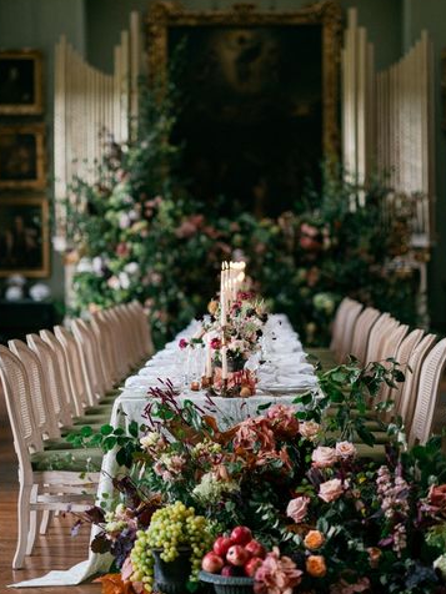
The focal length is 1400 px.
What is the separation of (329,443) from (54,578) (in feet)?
4.55

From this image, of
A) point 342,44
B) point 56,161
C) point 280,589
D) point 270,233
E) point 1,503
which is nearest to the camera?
point 280,589

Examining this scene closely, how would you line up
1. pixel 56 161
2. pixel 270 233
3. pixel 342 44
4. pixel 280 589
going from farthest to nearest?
pixel 342 44 → pixel 56 161 → pixel 270 233 → pixel 280 589

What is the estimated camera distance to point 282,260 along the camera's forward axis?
1354 centimetres

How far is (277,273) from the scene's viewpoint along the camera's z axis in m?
13.5

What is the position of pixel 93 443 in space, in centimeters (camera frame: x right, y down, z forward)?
(-54, 61, 579)

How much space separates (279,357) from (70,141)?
353 inches

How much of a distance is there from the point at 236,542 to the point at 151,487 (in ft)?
1.90

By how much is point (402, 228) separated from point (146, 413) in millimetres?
8462

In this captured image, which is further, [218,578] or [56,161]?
[56,161]

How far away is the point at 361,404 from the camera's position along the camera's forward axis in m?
5.62

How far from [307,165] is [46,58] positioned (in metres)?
3.98

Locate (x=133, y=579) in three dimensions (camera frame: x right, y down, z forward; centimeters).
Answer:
(-34, 108, 536)

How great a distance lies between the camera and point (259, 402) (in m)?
6.34

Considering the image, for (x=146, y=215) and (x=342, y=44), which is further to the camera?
(x=342, y=44)

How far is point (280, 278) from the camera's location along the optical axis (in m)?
13.5

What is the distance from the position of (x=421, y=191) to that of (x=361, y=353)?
21.4ft

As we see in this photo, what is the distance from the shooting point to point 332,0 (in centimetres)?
2005

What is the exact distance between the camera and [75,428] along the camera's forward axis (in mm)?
7450

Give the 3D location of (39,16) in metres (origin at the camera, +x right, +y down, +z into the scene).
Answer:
(-2.57, -3.92, 19.61)

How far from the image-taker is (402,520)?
5029mm

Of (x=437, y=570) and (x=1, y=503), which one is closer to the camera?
(x=437, y=570)

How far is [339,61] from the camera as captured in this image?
20.1 metres
